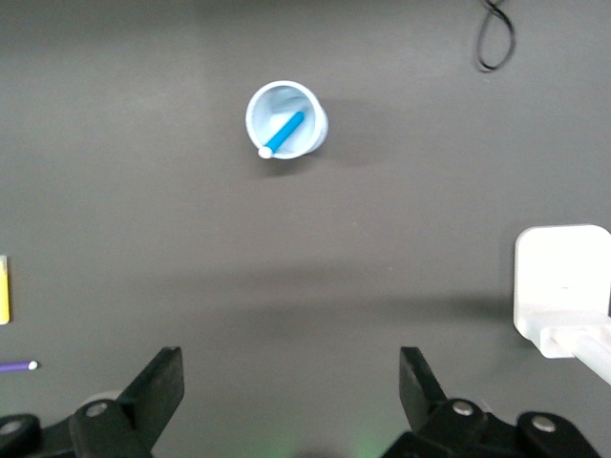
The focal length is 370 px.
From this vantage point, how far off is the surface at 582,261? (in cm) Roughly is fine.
50 cm
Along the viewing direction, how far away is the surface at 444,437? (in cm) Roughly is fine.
9 cm
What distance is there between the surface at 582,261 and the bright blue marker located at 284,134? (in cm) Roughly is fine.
44 cm
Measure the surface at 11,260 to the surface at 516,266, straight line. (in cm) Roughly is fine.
85 cm
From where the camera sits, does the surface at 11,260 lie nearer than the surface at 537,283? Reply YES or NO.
NO
